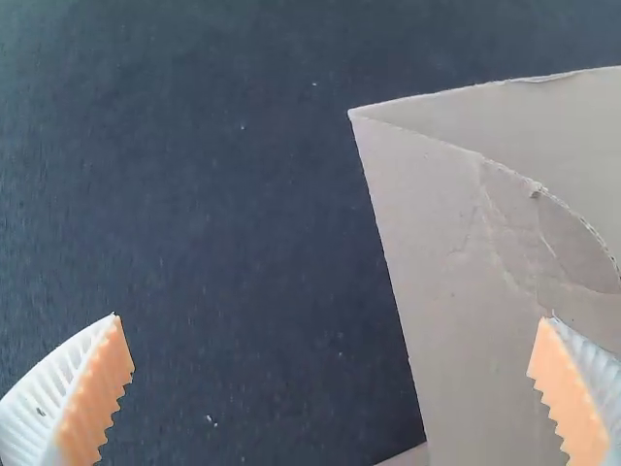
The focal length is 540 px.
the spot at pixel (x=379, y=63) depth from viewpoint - 372 millimetres
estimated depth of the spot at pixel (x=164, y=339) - 265 millimetres
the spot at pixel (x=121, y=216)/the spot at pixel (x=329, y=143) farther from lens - the spot at pixel (x=329, y=143)
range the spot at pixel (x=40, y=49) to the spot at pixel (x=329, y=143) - 245 millimetres
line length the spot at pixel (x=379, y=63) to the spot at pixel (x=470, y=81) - 71 millimetres
